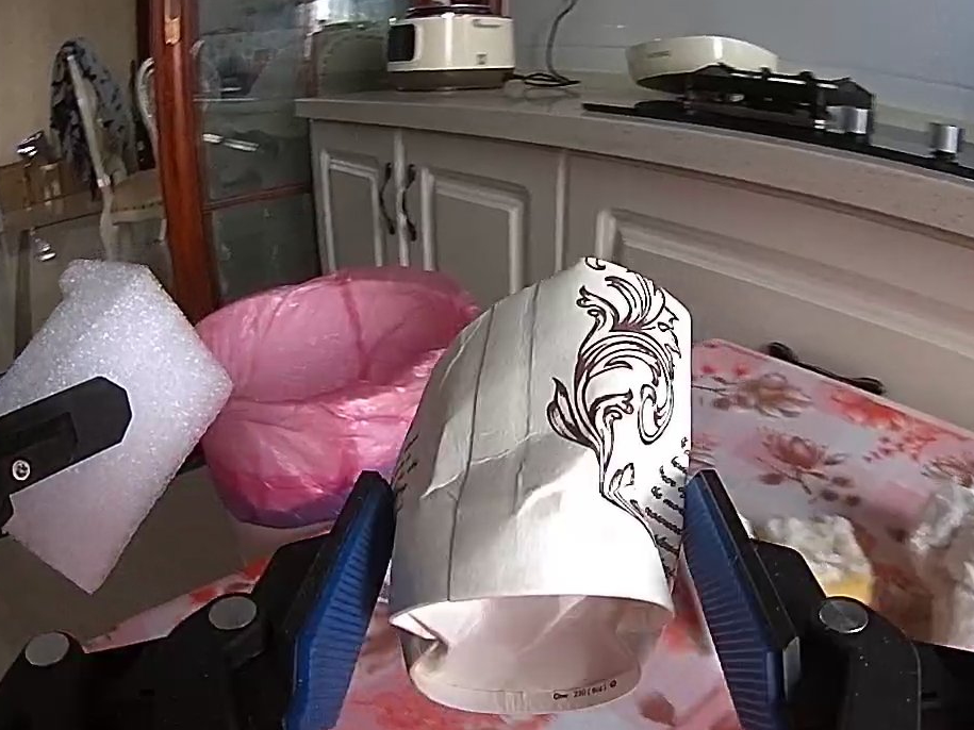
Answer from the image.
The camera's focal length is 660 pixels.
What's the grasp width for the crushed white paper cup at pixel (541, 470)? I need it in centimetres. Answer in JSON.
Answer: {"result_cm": 4.8}
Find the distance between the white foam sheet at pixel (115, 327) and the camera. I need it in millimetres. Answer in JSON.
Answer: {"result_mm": 154}
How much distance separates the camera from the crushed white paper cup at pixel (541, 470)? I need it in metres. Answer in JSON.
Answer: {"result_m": 0.095}
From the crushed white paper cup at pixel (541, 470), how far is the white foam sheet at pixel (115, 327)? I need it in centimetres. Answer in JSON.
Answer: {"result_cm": 13.2}
